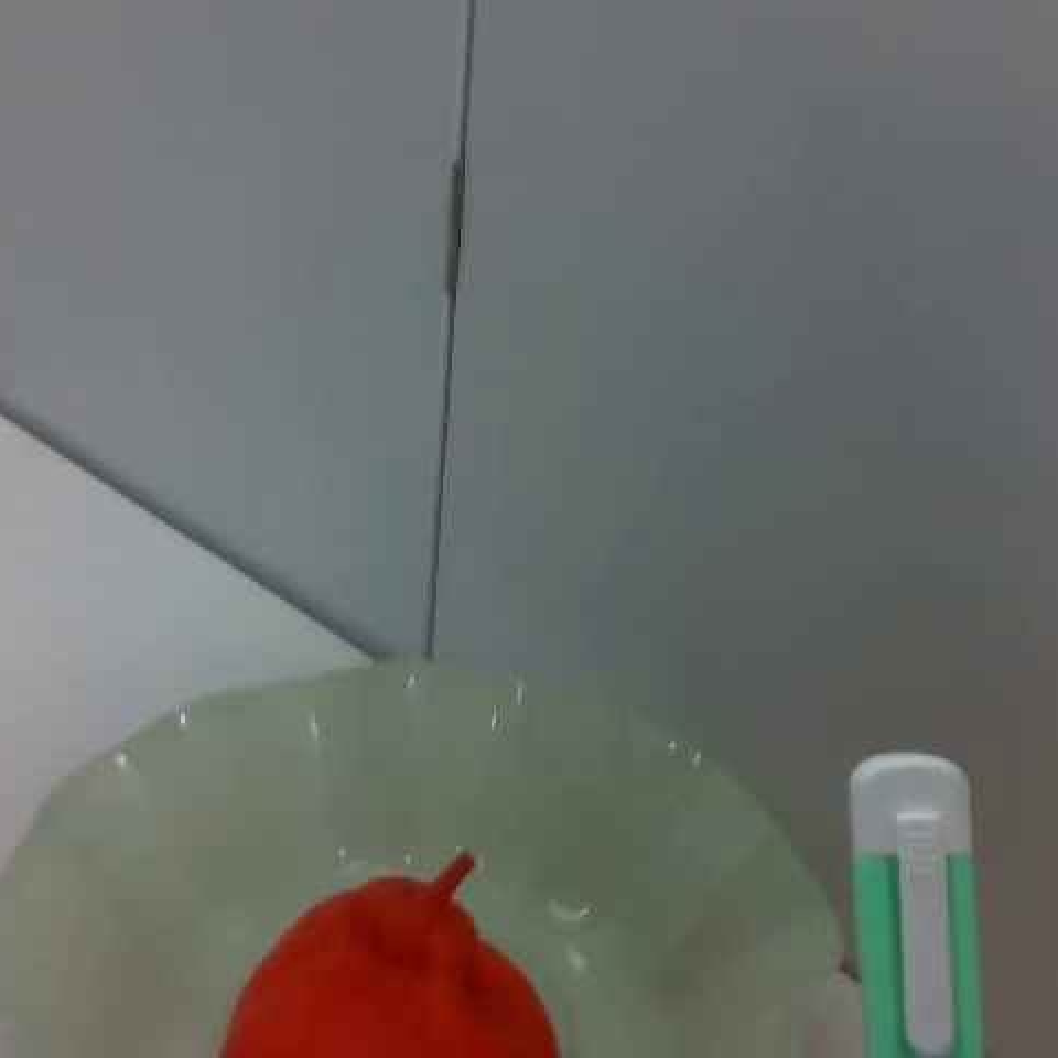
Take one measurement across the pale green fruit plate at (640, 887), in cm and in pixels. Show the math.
Actual size ~ 21.4 cm
Edges: (12, 860), (799, 860)
Apparent size = 799 - 12 = 787 px
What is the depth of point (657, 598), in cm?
45.2
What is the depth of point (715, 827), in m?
0.406
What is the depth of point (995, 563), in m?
0.364
